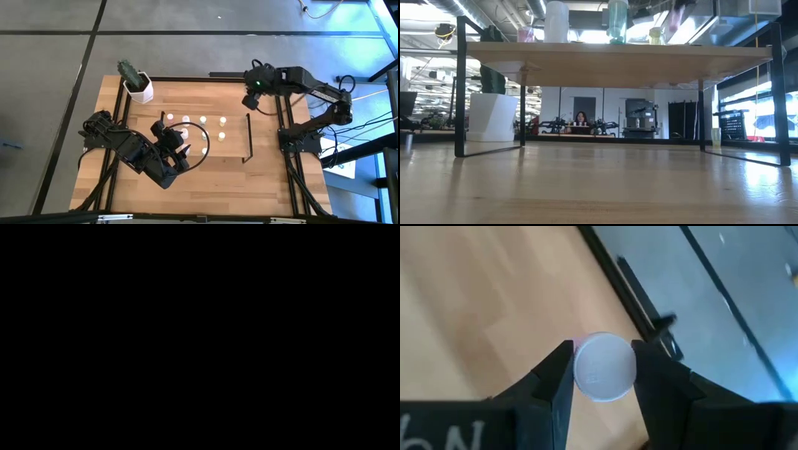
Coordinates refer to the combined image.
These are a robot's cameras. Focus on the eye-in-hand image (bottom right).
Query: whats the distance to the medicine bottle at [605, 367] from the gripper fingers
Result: ~1.5 centimeters
